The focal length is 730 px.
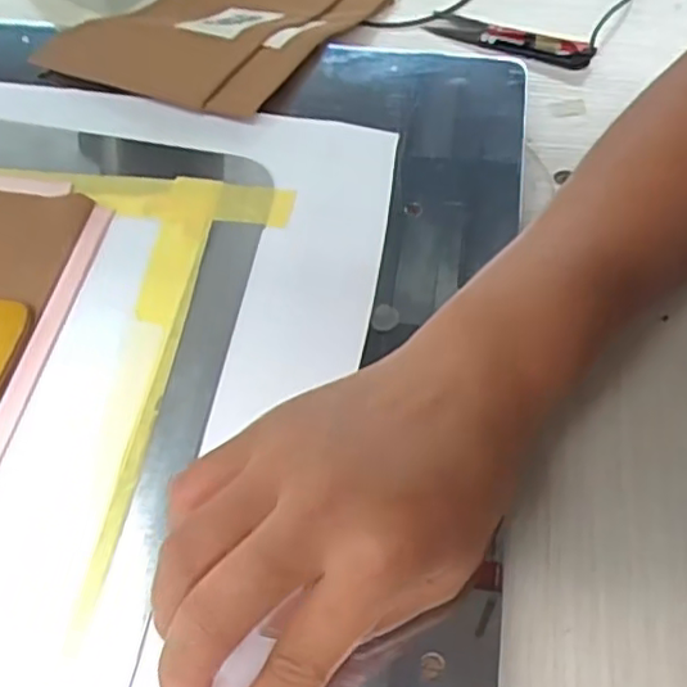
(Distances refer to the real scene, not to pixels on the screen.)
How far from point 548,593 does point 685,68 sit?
0.765ft

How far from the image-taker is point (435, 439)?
22.6cm

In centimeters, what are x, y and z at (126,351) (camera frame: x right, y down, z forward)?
(-9.1, 0.4, 31.4)

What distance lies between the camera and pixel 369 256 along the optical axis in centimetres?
34.4

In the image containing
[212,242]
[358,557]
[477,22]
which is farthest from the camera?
[477,22]

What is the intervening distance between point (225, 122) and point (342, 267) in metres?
0.113

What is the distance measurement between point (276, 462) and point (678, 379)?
0.196 metres

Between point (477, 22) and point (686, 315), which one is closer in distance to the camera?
point (686, 315)

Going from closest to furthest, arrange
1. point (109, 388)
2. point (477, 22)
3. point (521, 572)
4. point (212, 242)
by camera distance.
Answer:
point (521, 572)
point (109, 388)
point (212, 242)
point (477, 22)

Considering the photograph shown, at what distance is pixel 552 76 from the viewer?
1.432 ft

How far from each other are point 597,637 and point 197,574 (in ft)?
0.474

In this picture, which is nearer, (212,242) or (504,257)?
(504,257)

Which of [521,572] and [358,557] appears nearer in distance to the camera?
[358,557]

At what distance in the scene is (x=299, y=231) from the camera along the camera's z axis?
34.9cm

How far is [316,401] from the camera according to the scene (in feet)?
0.801

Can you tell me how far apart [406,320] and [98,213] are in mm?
192

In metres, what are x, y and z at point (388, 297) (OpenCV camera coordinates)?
(0.029, -0.029, 0.459)

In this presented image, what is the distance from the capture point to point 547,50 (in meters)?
0.444

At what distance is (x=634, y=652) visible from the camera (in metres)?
0.245

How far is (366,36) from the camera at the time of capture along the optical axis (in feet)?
1.532

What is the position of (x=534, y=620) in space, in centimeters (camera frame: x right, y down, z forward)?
(6.9, 10.0, 25.4)

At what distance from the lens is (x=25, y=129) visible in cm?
40.4

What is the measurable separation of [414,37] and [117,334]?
28.1 cm
